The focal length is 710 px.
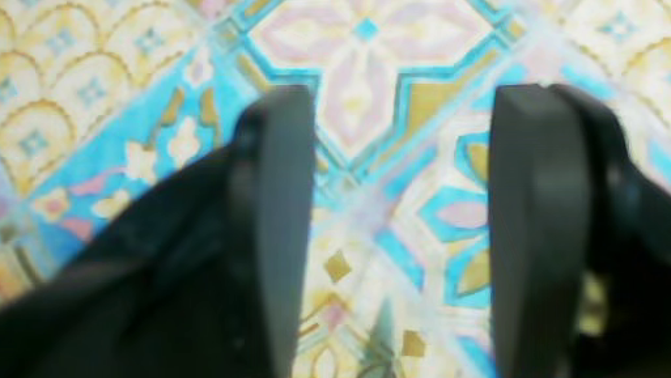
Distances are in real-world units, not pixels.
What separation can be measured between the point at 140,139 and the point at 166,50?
3.6 centimetres

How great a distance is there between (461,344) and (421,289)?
20 millimetres

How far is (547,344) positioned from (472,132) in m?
0.137

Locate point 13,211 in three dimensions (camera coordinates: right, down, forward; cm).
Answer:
(-11.5, 0.8, 27.6)

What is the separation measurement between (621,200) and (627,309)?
0.55 inches

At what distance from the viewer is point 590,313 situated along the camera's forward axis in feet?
0.292

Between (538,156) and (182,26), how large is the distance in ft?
0.696

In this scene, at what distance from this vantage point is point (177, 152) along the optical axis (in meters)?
0.259

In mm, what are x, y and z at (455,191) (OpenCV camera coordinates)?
(38, 1, 220)

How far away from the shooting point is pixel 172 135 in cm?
26.2

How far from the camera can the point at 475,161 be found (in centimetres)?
22.1

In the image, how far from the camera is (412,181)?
226mm

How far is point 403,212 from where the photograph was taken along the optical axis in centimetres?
22.4

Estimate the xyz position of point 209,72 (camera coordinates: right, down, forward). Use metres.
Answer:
(-0.044, -0.042, 0.264)

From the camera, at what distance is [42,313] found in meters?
0.074

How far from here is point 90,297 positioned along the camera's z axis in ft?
0.250

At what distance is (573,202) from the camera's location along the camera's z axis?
0.276 feet

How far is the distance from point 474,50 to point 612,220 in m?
0.158
